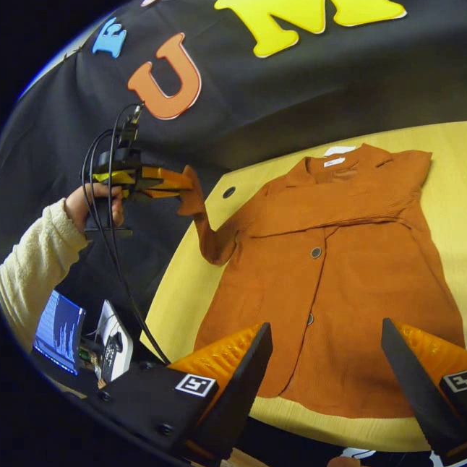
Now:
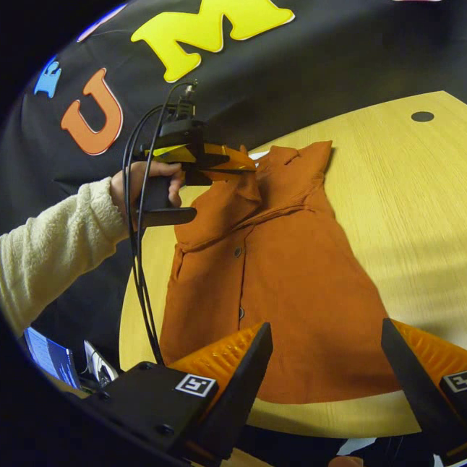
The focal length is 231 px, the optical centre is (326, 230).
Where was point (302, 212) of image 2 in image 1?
[395, 225]
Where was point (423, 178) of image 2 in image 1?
out of view
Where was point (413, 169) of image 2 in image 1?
out of view
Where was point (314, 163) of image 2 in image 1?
[412, 174]
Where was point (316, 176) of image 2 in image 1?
[414, 189]
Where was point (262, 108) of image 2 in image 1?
[360, 101]
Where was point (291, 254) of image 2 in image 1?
[379, 267]
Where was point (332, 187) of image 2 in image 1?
[428, 204]
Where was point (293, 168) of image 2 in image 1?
[385, 172]
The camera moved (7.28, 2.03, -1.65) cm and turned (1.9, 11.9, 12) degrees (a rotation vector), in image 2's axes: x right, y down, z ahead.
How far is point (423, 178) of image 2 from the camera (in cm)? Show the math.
Same point in image 1: out of view, so can't triangulate
Depth by eye ≈ 34.4 cm
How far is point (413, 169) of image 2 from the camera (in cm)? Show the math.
Same point in image 1: out of view, so can't triangulate
Depth by eye ≈ 36.4 cm
